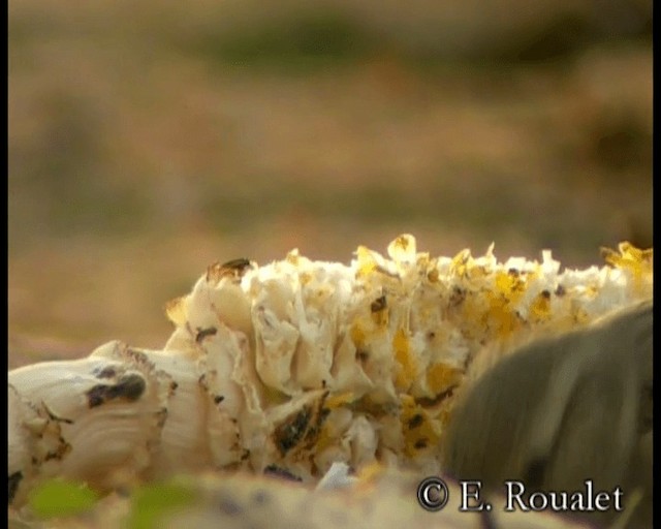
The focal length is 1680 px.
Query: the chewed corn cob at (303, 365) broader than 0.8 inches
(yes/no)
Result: yes
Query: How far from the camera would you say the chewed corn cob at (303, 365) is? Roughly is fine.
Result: approximately 14 inches
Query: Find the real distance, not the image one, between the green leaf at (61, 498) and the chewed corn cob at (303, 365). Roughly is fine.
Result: approximately 2 inches
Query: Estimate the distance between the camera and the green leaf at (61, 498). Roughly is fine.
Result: approximately 14 inches
